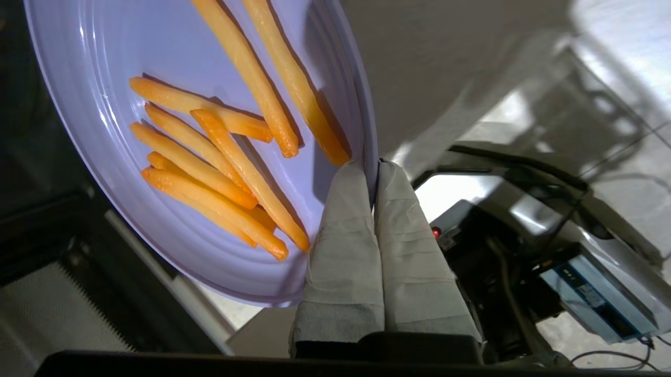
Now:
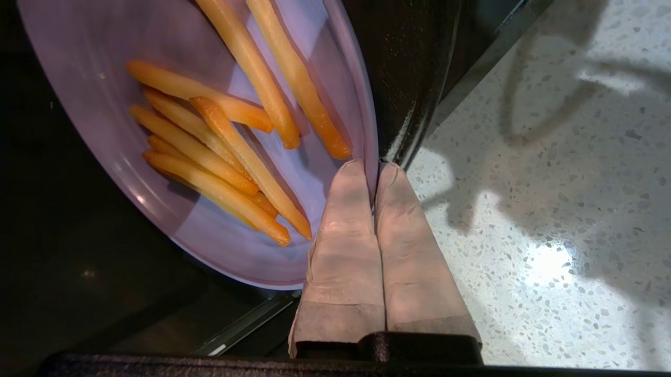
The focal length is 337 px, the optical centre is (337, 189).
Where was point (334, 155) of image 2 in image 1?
moved
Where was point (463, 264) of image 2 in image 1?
hidden
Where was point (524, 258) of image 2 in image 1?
hidden
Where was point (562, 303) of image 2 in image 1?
hidden
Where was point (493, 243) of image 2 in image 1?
hidden
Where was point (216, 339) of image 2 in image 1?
out of view
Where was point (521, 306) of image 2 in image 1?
hidden
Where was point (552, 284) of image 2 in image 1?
hidden
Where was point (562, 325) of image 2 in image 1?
hidden
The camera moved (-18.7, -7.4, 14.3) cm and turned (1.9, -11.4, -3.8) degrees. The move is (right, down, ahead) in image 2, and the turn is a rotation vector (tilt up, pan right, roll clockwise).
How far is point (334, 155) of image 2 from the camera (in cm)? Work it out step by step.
Same point in image 1: it moved, so can't triangulate
Estimated depth ≈ 13.6 cm
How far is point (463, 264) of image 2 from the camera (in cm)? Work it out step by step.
Same point in image 1: hidden, so can't triangulate
Estimated depth ≈ 21.1 cm
